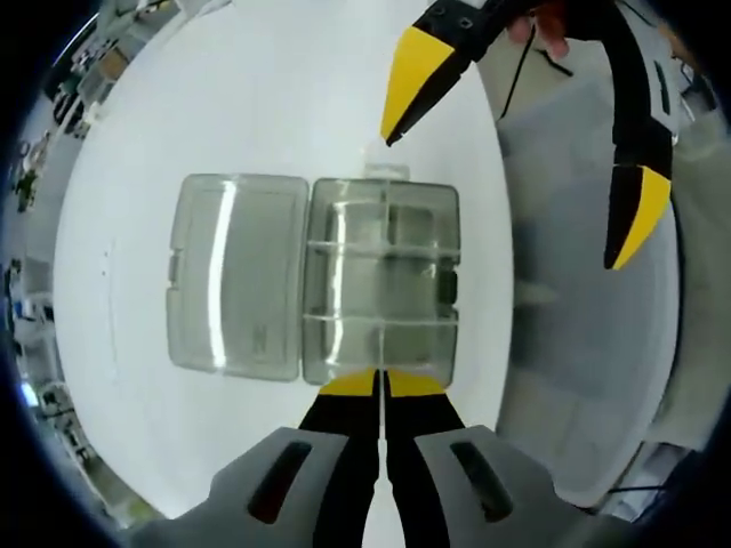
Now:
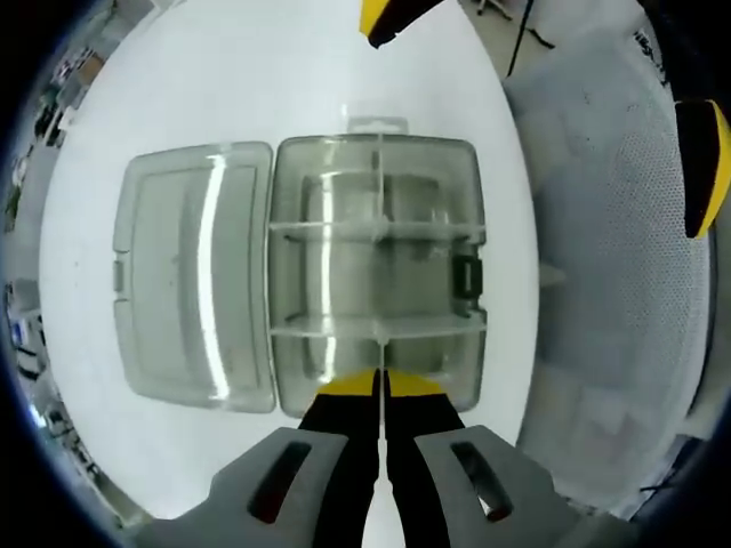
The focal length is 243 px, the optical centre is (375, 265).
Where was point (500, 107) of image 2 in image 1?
[491, 147]
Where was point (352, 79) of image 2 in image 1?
[368, 122]
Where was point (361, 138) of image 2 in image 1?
[374, 182]
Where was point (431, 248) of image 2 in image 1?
[422, 264]
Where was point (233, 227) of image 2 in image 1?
[276, 240]
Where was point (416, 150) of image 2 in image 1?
[414, 190]
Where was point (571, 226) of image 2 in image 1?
[547, 250]
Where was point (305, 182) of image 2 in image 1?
[329, 210]
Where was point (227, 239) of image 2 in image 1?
[271, 248]
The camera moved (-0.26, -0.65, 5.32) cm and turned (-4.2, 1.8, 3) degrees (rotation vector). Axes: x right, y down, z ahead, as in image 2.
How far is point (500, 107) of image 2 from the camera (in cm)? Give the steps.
Match in image 1: (491, 147)
Lens distortion: too large to triangulate
Estimated depth ≈ 18.0 cm
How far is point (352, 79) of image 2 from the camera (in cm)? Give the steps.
Match in image 1: (368, 122)
Lens distortion: too large to triangulate
Estimated depth ≈ 17.3 cm
